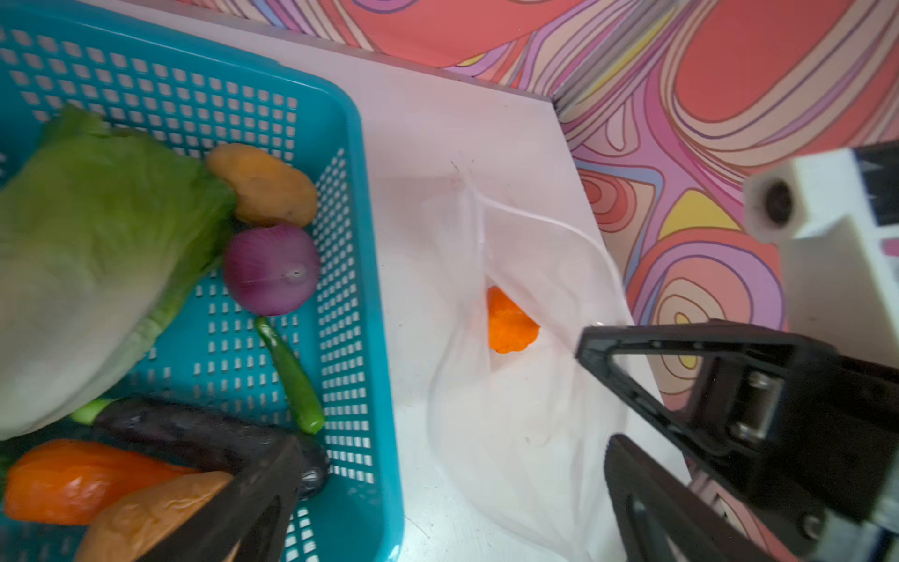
Relative distance to fingertips: is the teal basket at <204, 94> or the carrot at <95, 475> closer?
[1] the carrot
[2] the teal basket
[1] the carrot
What move do the gripper fingers need, in their own frame, to reach the potato at <276, 192>?
[1] right: 14.6 cm, then down: 2.8 cm, then forward: 20.9 cm
[2] left: 14.6 cm, then up: 2.8 cm, then forward: 20.9 cm
[3] left: 14.6 cm, then down: 2.8 cm, then forward: 20.9 cm
[4] right: 14.6 cm, then up: 2.8 cm, then forward: 20.9 cm
[2] left: 14.6 cm, then up: 2.8 cm, then forward: 20.9 cm
How far should I advance the hand so its fingertips are level with the onion at <273, 264>?
[1] 16.2 cm
[2] 29.3 cm
[3] 53.0 cm
[1] 16.2 cm
